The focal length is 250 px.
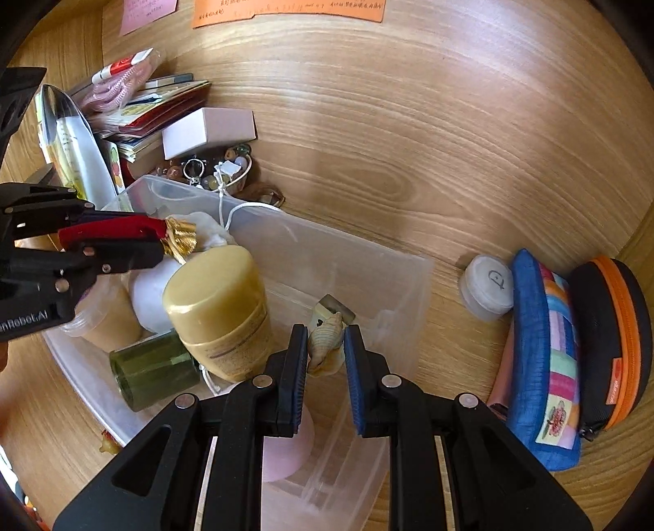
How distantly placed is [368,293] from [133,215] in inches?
6.58

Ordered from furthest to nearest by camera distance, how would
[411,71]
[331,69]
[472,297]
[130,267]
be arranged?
[472,297]
[331,69]
[411,71]
[130,267]

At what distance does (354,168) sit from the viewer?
22.6 centimetres

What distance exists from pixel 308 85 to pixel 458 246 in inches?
8.46

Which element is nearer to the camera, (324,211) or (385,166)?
(385,166)

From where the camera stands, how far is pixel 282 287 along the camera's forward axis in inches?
8.17

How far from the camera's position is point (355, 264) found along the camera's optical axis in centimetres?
16.1

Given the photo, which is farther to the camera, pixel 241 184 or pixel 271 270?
pixel 241 184

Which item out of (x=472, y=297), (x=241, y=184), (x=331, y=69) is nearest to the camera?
(x=331, y=69)

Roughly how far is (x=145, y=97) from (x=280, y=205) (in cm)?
20.1

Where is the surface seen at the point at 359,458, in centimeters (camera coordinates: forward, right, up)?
(13.2, 2.4, -12.3)

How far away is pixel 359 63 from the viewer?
0.152 meters

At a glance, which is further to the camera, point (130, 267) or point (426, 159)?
point (426, 159)

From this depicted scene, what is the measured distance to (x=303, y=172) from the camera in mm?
250

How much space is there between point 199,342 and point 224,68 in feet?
0.872

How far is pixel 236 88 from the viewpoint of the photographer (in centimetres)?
20.2

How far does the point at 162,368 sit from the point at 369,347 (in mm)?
144

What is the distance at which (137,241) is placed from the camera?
0.358 ft

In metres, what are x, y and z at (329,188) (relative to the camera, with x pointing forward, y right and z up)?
(0.252, 0.006, 0.086)

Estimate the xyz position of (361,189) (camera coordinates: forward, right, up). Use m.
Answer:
(0.240, 0.038, 0.081)

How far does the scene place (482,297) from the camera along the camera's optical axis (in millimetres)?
198

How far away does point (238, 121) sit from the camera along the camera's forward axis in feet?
0.668

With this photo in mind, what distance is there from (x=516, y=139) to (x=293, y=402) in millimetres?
233
